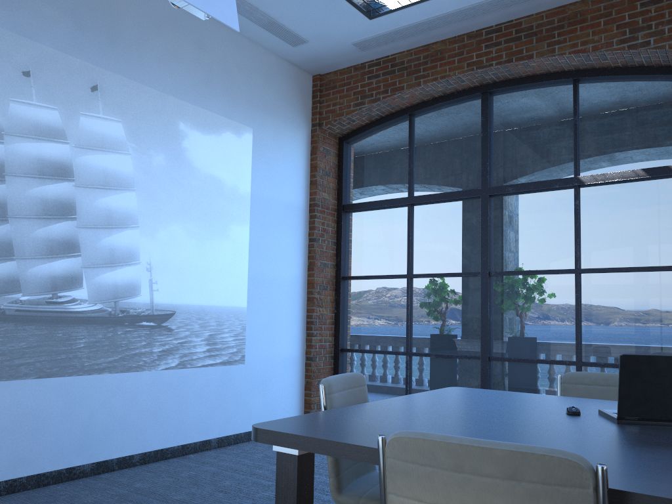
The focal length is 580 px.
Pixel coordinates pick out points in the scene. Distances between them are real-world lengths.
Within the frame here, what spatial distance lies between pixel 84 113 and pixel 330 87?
2988 millimetres

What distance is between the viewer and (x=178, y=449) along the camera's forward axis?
4.99m

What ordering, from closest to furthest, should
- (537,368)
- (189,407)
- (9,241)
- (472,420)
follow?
(472,420) → (9,241) → (189,407) → (537,368)

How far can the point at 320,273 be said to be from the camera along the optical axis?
6545 mm

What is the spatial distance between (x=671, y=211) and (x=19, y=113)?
5.11 m

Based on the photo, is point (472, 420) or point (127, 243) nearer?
point (472, 420)

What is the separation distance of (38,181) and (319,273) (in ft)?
10.4

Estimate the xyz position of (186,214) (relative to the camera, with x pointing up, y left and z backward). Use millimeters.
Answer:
(539, 1327, -5144)

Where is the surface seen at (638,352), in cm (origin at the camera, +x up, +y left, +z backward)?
(-66, -258, -496)

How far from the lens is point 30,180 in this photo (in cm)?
404

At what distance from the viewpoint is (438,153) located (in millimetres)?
6218

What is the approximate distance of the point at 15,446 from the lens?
3908mm

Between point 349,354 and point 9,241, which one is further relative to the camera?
point 349,354

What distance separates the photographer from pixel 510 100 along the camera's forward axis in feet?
19.0

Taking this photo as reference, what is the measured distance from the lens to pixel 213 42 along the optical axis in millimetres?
5467

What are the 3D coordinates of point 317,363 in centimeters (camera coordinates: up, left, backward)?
(-99, 20, -646)

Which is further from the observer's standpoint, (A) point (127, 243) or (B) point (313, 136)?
(B) point (313, 136)

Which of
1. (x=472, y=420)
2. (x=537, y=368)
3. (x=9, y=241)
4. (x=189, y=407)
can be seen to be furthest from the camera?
(x=537, y=368)

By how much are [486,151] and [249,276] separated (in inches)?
106

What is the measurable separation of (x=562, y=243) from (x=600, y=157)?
83 centimetres

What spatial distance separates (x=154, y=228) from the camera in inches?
192

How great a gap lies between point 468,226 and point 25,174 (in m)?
4.00

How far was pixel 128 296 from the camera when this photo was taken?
4649mm
